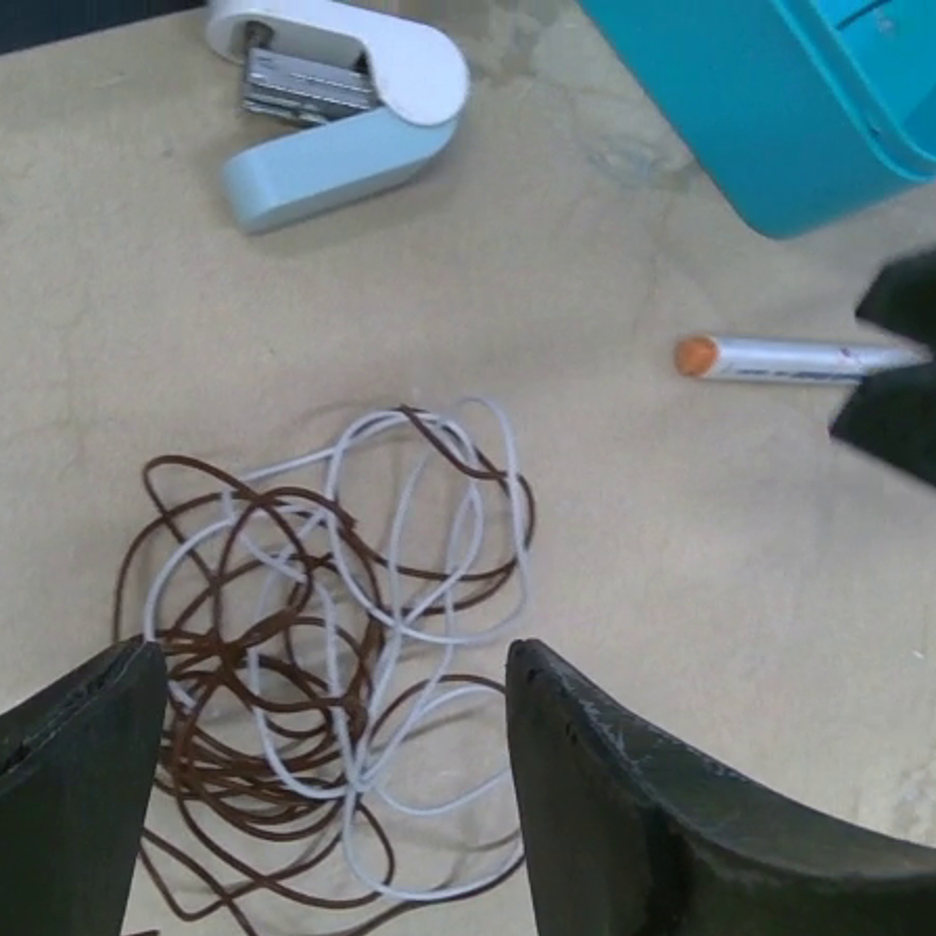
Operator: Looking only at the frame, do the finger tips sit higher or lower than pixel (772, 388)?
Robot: lower
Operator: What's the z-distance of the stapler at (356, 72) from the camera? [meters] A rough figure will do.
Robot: about 0.23 metres
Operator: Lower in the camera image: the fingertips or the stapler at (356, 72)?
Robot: the fingertips
